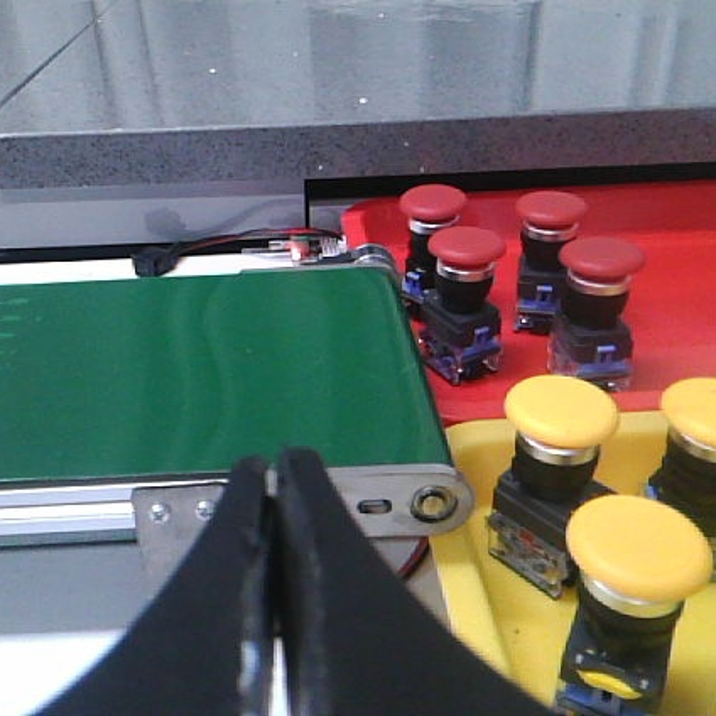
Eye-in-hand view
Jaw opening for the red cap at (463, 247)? 1.4 inches
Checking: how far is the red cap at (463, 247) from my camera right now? I'd estimate 16.3 inches.
